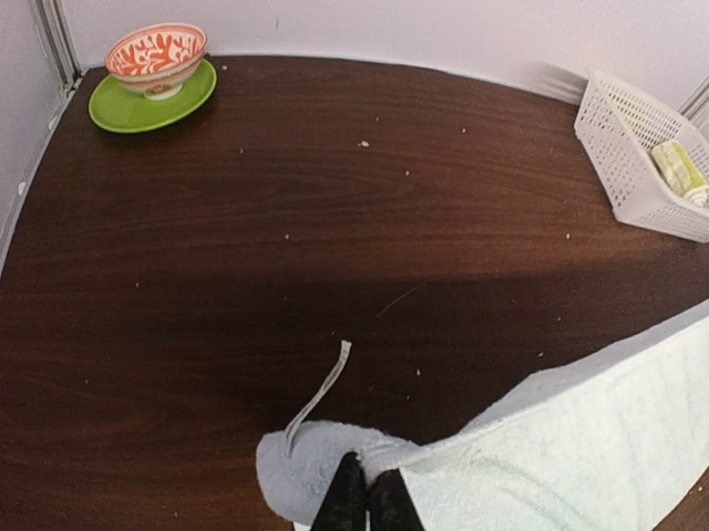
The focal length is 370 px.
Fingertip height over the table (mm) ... 161
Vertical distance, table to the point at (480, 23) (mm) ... 84
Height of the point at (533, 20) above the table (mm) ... 115
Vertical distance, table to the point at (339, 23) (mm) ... 42
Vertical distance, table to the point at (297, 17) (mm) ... 45
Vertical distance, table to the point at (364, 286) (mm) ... 0
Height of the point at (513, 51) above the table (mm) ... 53
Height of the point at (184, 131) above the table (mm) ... 0
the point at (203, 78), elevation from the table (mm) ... 16
